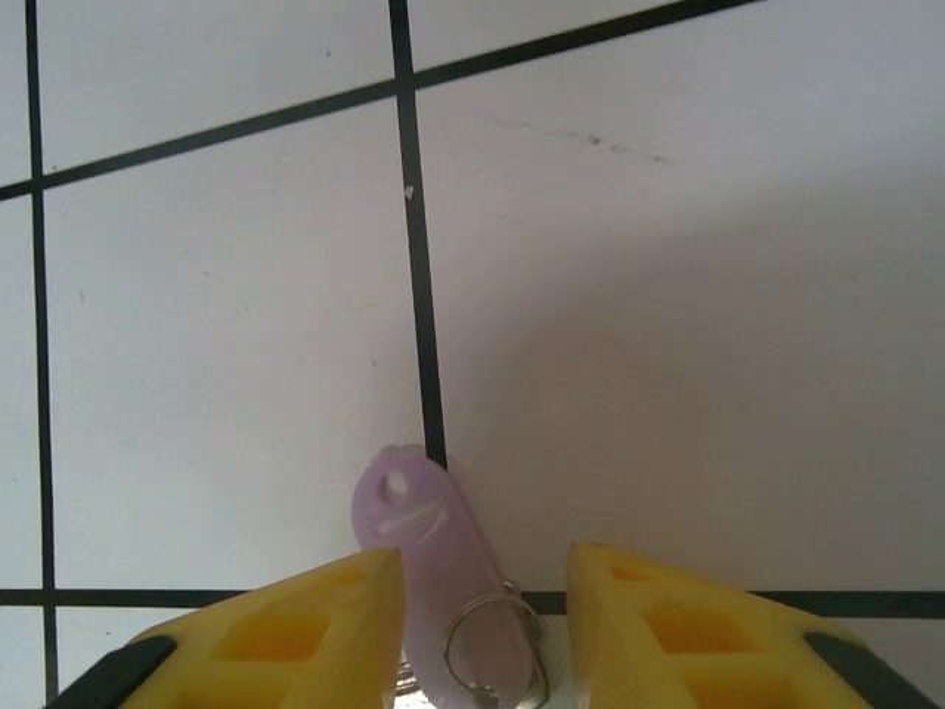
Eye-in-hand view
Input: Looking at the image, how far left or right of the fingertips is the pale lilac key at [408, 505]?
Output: 14 millimetres left
